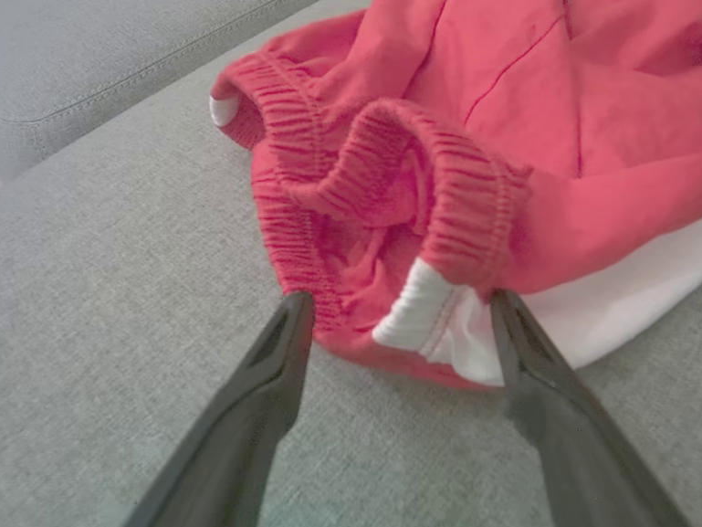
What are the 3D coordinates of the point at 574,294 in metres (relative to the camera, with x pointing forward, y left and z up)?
(0.126, -0.066, -0.009)

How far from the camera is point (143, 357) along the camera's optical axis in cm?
14.7

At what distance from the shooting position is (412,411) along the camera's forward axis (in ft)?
0.387

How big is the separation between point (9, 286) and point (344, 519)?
16.5cm

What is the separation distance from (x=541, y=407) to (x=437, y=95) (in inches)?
5.27

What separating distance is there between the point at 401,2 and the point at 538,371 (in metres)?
0.183

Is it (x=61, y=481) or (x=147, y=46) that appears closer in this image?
(x=61, y=481)

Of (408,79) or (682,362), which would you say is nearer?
(682,362)

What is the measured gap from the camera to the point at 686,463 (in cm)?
9.9

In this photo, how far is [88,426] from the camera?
0.136m

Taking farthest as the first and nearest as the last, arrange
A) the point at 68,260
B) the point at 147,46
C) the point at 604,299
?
the point at 147,46 → the point at 68,260 → the point at 604,299

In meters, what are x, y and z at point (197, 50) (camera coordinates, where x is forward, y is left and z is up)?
(0.458, 0.150, 0.210)

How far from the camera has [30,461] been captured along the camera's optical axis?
0.133 meters

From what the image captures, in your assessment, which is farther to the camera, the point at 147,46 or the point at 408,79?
the point at 147,46

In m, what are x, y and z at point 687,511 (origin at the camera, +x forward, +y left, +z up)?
(0.093, -0.078, -0.058)

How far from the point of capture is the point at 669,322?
12.1 centimetres

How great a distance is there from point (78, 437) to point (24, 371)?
3.9 cm

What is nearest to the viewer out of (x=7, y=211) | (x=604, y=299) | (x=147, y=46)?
(x=604, y=299)

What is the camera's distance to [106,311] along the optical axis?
16.4 centimetres

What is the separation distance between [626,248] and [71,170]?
26.1cm

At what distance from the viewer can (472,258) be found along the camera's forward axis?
0.103 m

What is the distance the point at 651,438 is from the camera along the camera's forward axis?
0.104 meters

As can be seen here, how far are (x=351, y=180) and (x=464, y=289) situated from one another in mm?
46
